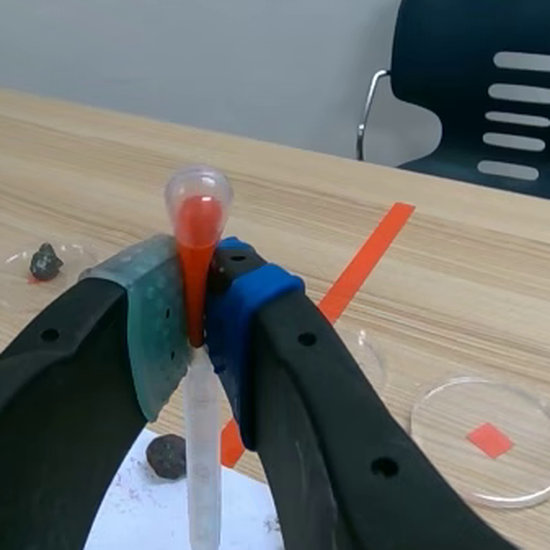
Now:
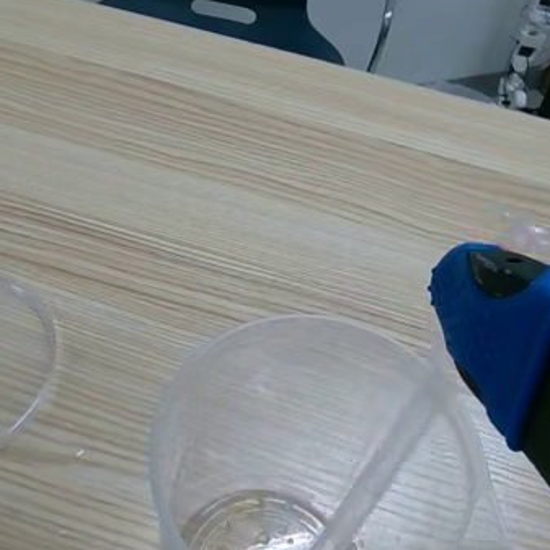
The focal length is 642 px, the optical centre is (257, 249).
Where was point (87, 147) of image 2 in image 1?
[527, 295]
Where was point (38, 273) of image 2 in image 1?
[530, 382]
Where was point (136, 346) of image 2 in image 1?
out of view
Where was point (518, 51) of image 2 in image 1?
out of view
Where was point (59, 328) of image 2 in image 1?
out of view
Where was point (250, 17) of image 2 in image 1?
[533, 174]
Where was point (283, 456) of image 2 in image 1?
out of view
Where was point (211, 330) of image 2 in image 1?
out of view
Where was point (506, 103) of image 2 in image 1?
out of view
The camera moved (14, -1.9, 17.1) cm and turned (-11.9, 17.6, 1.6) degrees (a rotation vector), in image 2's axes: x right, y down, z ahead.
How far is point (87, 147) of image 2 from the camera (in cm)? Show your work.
Match in image 1: (527, 295)
Lens distortion: small
With the camera's turn undone = (527, 295) rotated by (11.9, -17.6, -1.6) degrees = (315, 157)
Parallax in x = 315 − 87 = 228 px
Pixels from centre = 315 − 257 = 58 px
Depth = (focal length × move right − pixels from centre × move ahead) / parallax = (642 × 14 − 58 × 17.1) / 228 = (8988 − 991.8) / 228 = 7996.2 / 228 = 35.1 cm
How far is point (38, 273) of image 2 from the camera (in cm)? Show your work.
Match in image 1: (530, 382)
Lens distortion: small
With the camera's turn undone = (530, 382) rotated by (11.9, -17.6, -1.6) degrees = (316, 237)
Parallax in x = 316 − 38 = 278 px
Pixels from centre = 316 − 257 = 59 px
Depth = (focal length × move right − pixels from centre × move ahead) / parallax = (642 × 14 − 59 × 17.1) / 278 = (8988 − 1008.9) / 278 = 7979.1 / 278 = 28.7 cm
